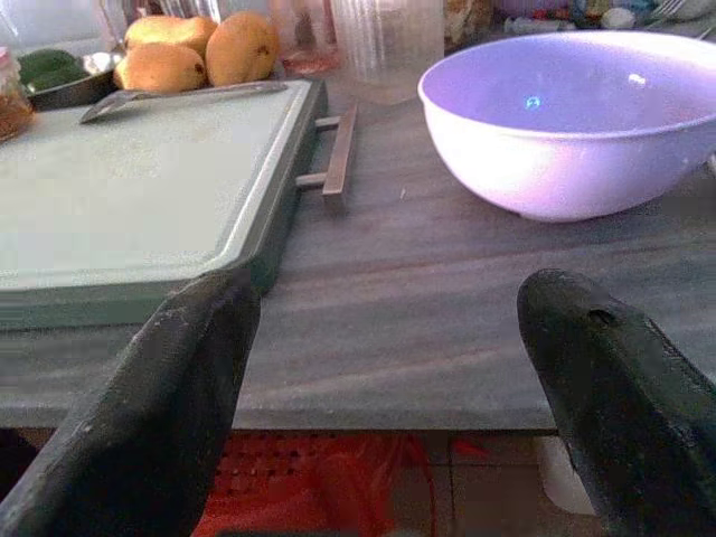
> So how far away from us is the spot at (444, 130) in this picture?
Somewhere near 19.1 cm.
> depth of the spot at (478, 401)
Depth: 15.2 cm.
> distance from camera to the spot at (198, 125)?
It's about 33.9 cm away.
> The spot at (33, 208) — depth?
Maybe 26.7 cm.
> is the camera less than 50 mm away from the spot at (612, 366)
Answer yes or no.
No
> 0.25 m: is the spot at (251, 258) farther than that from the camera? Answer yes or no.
No
